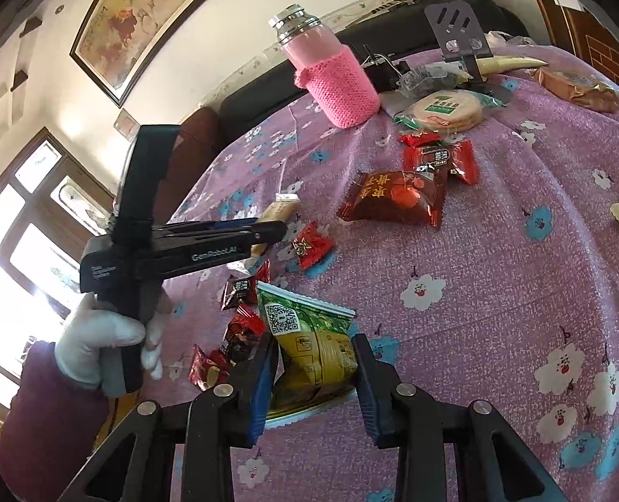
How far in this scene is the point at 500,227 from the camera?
10.9 cm

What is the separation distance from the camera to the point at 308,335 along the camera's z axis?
0.097m

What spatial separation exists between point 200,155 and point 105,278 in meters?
1.407

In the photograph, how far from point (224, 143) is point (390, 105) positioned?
140.3 centimetres

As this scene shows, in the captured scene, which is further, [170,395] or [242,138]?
[242,138]

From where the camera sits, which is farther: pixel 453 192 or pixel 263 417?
pixel 453 192

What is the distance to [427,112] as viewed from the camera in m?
0.188

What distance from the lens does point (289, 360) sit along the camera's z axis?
0.302ft

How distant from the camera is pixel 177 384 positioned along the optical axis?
0.173 m

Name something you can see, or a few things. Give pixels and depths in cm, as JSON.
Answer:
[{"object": "biscuit packet", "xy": [279, 207], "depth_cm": 21.8}]

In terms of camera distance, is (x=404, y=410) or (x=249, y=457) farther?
(x=249, y=457)

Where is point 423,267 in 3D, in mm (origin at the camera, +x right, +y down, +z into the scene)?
(58, 8, 125)

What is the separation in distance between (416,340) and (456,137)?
15.5 centimetres

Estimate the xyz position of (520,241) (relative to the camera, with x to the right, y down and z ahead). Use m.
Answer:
(0.103, -0.007, 0.098)

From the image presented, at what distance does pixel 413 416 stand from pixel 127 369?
7.77 inches

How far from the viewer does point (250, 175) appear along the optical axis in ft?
1.171

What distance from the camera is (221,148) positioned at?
142.6 cm

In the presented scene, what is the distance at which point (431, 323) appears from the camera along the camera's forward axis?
0.106 m
